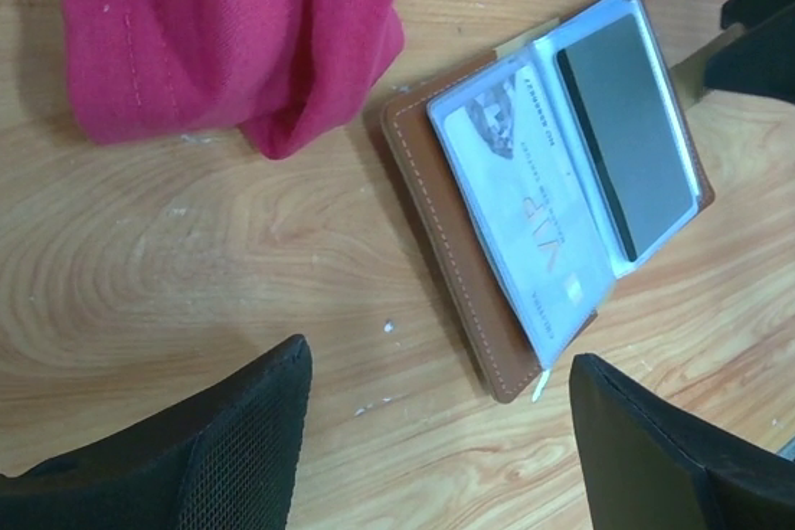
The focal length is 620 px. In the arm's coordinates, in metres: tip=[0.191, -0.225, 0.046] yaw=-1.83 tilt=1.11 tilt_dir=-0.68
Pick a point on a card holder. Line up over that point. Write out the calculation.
Card holder: pixel (501, 347)
Where the gripper would land: (353, 359)
Gap right in the picture ≈ 0.047 m
Gap up in the picture ≈ 0.004 m
Picture right, in the arm's axes = (cos(yaw), sin(yaw)) = (cos(-1.83), sin(-1.83)) = (-0.256, -0.967)
Picture up, in the arm's axes = (-sin(yaw), cos(yaw)) = (0.967, -0.256)
Move = gap right × picture right + gap up × picture up = 0.047 × (-0.256, -0.967) + 0.004 × (0.967, -0.256) = (-0.008, -0.046) m
Goal = tip + move = (0.191, -0.225) + (-0.008, -0.046) = (0.183, -0.271) m
Length of the move = √((-0.008)² + (-0.046)²) = 0.047 m
Lined up before the move (within 0.02 m)? 0.047 ≥ 0.02, so no
